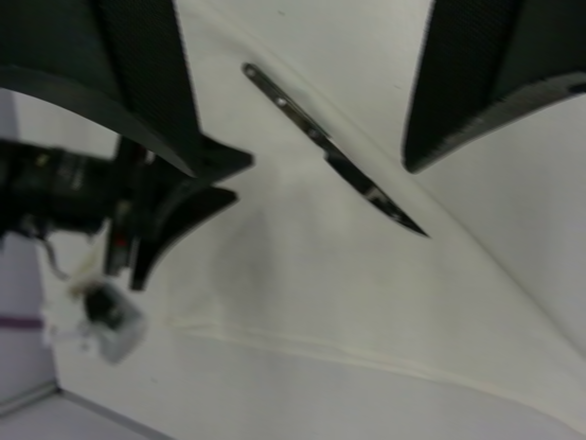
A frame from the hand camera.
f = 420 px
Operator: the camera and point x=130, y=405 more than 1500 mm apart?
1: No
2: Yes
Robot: 1
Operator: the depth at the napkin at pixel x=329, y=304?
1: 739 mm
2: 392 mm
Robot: 2
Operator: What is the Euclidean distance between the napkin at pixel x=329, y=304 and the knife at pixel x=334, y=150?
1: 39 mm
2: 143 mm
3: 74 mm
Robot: 2
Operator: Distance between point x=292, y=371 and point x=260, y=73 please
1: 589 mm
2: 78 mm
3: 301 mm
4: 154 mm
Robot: 3
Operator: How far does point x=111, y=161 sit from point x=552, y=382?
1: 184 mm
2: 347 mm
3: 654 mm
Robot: 2
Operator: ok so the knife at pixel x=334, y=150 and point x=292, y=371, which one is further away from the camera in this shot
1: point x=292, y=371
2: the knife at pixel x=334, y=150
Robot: 1
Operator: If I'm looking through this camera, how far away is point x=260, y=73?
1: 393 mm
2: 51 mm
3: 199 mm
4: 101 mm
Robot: 1
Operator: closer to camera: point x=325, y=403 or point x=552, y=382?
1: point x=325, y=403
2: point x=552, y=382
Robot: 2
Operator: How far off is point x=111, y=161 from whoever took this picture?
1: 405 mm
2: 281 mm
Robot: 2
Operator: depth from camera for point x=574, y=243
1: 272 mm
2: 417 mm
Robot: 1
